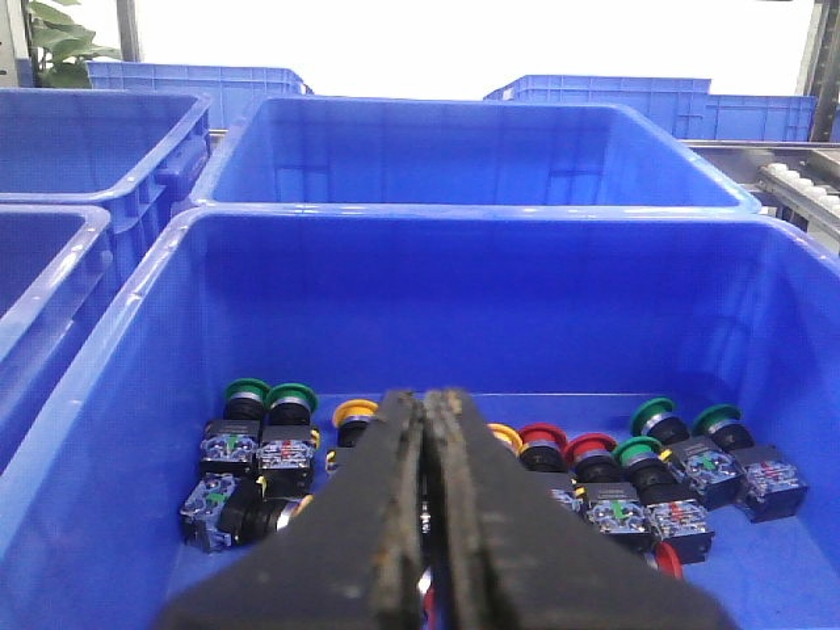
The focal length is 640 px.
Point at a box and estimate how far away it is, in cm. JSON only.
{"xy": [313, 150], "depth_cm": 72.3}
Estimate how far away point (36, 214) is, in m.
0.421
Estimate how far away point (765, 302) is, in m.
0.478
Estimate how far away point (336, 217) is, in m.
0.438
